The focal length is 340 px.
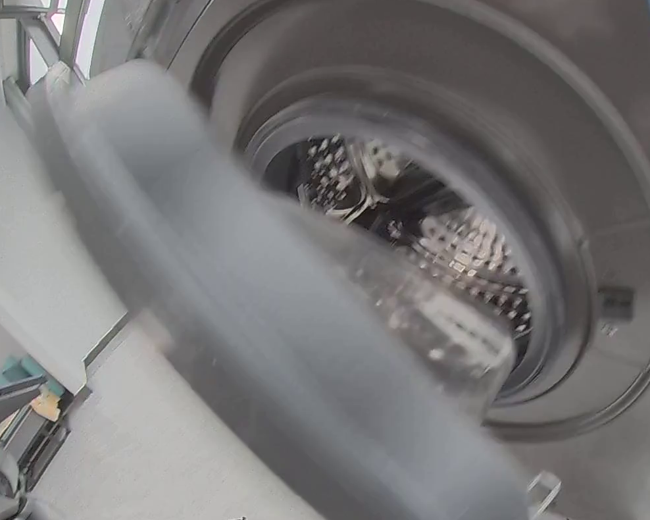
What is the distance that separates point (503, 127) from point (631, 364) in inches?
6.23

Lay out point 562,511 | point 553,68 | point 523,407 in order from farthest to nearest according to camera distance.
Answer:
point 562,511
point 523,407
point 553,68

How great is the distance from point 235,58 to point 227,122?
64 mm

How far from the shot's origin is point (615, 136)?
0.105m

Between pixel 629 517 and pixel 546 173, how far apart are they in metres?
0.418

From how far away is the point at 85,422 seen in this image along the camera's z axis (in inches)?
74.37

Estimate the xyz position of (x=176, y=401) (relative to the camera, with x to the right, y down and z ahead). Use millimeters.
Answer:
(-677, 585, 1399)

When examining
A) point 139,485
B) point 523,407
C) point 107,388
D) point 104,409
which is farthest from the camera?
point 107,388

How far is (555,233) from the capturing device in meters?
0.150

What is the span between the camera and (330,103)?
200 millimetres

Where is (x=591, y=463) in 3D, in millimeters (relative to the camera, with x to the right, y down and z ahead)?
(247, 179, 218)

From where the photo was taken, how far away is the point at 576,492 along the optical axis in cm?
26.4

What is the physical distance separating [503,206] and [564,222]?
32 millimetres

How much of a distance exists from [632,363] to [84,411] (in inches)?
111.44

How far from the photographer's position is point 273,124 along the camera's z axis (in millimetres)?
244

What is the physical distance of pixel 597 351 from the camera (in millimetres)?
164

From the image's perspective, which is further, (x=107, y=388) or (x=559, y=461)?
(x=107, y=388)

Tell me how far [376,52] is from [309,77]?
0.162 feet

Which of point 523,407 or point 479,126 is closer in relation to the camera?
point 479,126

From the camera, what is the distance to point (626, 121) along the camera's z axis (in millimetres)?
98

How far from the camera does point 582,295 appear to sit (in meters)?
0.155

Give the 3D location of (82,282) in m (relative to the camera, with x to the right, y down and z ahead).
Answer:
(-1.864, 0.076, 2.447)

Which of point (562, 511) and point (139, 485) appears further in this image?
point (139, 485)
